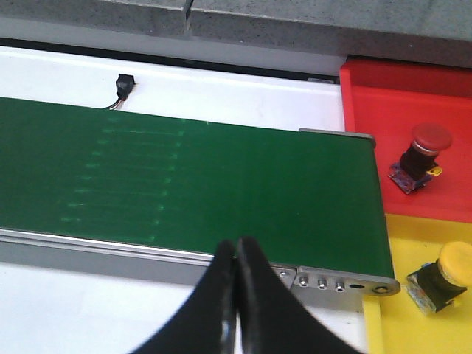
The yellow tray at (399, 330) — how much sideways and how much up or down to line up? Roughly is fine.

0.14 m right / 0.18 m down

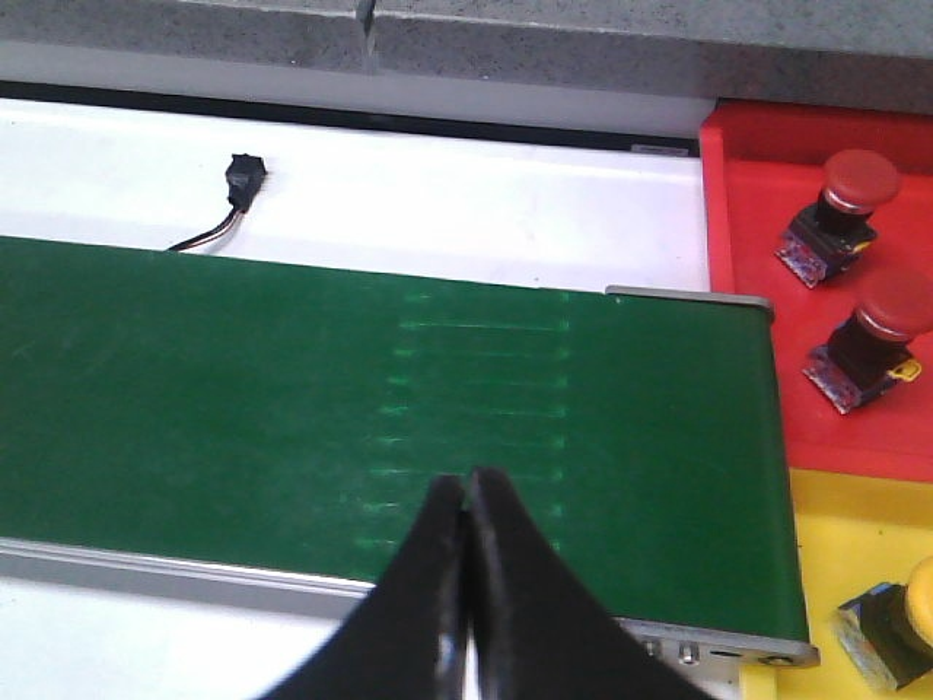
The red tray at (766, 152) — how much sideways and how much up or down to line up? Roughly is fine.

0.19 m right / 0.02 m up

